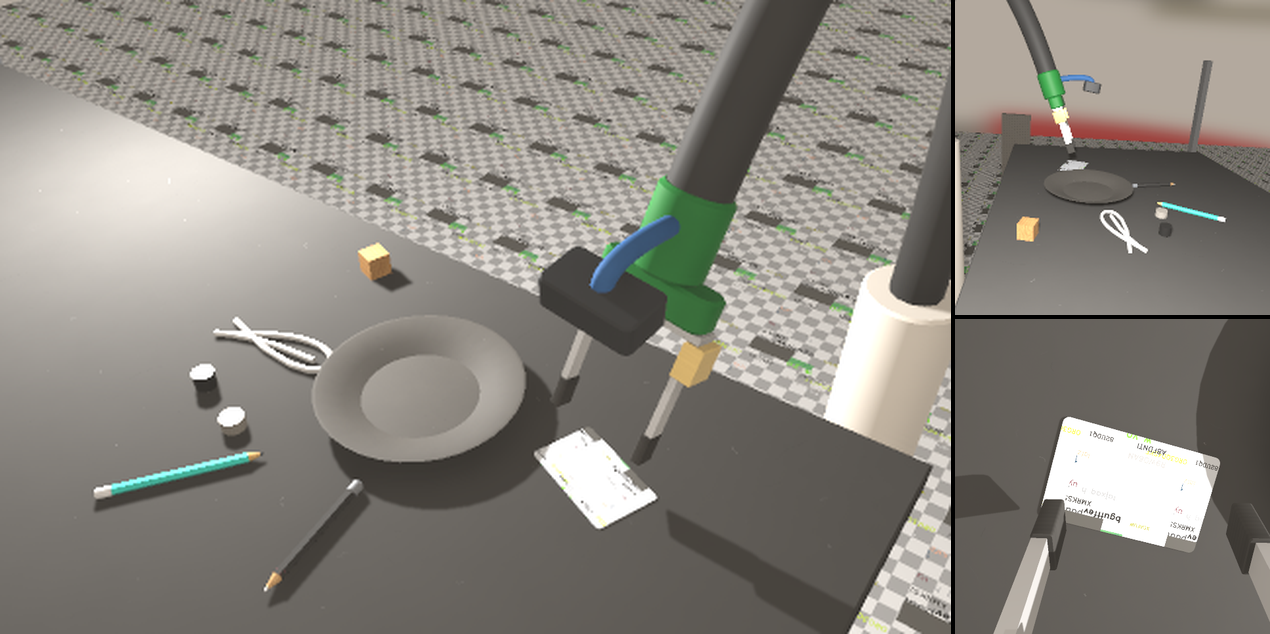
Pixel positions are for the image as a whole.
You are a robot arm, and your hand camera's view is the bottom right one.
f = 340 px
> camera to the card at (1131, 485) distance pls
Roughly 18 cm.
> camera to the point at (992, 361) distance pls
Roughly 17 cm.
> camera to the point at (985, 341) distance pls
Roughly 17 cm.
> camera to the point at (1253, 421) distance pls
Roughly 18 cm.
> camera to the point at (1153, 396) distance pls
Roughly 18 cm.
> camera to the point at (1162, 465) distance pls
Roughly 18 cm.
